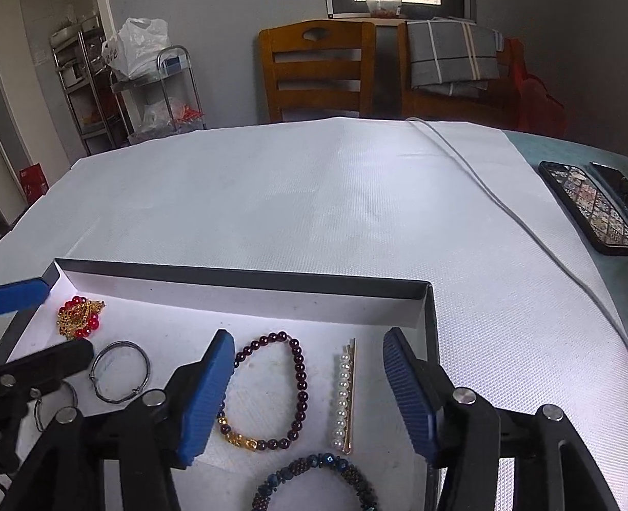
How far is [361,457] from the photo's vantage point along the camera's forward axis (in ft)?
0.429

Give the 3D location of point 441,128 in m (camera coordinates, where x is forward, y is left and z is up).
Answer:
(0.399, -0.182, 0.182)

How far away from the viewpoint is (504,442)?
61 millimetres

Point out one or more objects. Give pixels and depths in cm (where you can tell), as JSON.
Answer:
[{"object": "white mat", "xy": [309, 189], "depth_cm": 30.8}, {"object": "pearl hair clip", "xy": [345, 394], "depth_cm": 15.4}, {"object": "grey cable", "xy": [509, 212]}]

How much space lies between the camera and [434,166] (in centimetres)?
32.3

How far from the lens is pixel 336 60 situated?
2.997 ft

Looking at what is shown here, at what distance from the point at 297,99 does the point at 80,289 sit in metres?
1.011

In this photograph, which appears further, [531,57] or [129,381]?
[531,57]

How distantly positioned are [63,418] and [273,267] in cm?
18.6

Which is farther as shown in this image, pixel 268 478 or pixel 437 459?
pixel 268 478

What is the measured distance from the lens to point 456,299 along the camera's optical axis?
0.646 feet

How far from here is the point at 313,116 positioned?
1.085 m

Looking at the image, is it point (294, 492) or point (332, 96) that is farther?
point (332, 96)

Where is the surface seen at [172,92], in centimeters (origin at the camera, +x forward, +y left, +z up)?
(99.1, 53.1, 62.1)

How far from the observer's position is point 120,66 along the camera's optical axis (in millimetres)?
803

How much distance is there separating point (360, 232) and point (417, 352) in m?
0.117

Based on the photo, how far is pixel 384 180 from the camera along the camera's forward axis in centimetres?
31.0

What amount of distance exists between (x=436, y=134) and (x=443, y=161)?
8.1 cm
